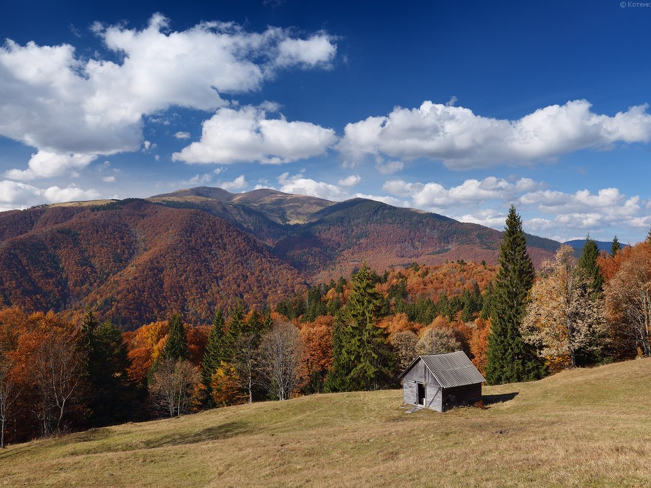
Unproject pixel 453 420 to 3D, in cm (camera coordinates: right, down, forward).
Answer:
(1034, 1428, 3047)

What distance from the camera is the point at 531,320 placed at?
159ft

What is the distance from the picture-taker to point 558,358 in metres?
51.0

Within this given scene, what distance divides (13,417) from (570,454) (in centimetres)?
6096

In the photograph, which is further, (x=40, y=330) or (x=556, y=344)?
(x=40, y=330)

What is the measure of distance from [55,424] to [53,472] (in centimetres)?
3116

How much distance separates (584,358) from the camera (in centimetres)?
5075

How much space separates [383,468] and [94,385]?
53.2 meters

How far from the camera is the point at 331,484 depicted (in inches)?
686

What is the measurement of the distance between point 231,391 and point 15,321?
38.7 metres

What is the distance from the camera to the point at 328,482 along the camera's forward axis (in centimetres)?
1803

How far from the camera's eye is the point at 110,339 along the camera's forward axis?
217 feet

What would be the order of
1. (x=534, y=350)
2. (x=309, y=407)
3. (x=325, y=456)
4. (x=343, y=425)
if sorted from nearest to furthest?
(x=325, y=456) < (x=343, y=425) < (x=309, y=407) < (x=534, y=350)

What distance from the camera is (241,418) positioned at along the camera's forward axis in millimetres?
42011

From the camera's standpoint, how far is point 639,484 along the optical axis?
11.9 meters

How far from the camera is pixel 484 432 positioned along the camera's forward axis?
78.1 ft

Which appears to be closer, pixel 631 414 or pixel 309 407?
pixel 631 414

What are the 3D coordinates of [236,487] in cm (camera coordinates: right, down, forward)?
(-458, 1249, 1944)

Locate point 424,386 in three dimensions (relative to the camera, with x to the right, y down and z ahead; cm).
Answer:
(1035, 1496, 3963)

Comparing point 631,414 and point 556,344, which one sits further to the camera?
point 556,344

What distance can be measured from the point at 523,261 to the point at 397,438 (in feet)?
123

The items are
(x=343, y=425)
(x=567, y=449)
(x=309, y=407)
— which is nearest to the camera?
(x=567, y=449)

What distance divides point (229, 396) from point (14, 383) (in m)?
31.0
